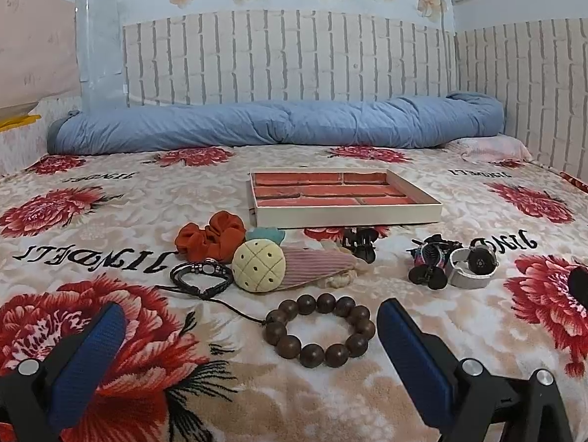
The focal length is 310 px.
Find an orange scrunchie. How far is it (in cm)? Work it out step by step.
Location: (209, 235)
Endpoints: (180, 253), (245, 229)
Span in pixels = √((245 − 180)² + (253 − 229)²) = 69 px
Actual span ≈ 8.8 cm
Depth = focal length × actual span / span in pixels = 310 × 8.8 / 69 = 39.5 cm
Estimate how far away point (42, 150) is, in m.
1.038
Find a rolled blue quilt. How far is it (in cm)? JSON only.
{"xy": [274, 125], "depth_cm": 105.6}
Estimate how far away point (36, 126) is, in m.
0.988
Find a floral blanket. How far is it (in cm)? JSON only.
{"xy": [151, 398], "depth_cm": 18.1}
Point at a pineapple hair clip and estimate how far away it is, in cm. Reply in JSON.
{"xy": [261, 267], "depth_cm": 30.4}
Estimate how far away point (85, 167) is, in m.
0.946
